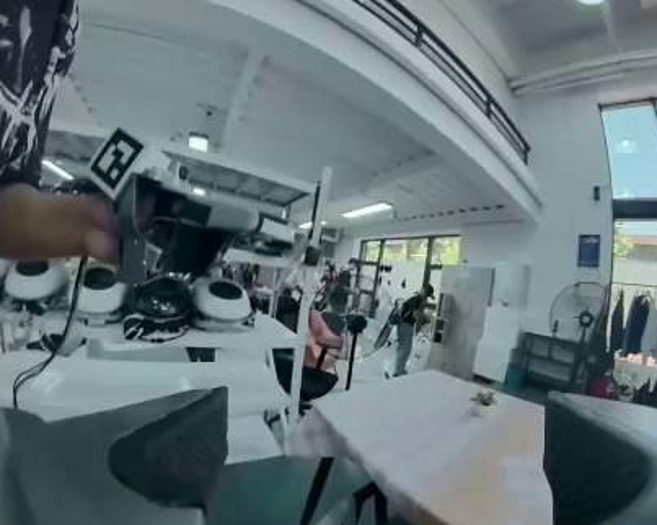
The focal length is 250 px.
Input: Please tell me the depth of the table at [427, 462] as seen from the camera. Measure in meters. Digits only.
Output: 0.43
Input: Tell me the distance from the camera to pixel [515, 419]. Measure in meters. Digits only.
Output: 0.58
Input: Pixel [455, 313] — depth, in meters? Digits only.
Output: 3.64
Input: Which is closer to the camera if you compare pixel [566, 300] and pixel [344, 478]?
Output: pixel [344, 478]
Input: More than 1.2 m between the camera and pixel [582, 150]? Return a boolean.
Output: True
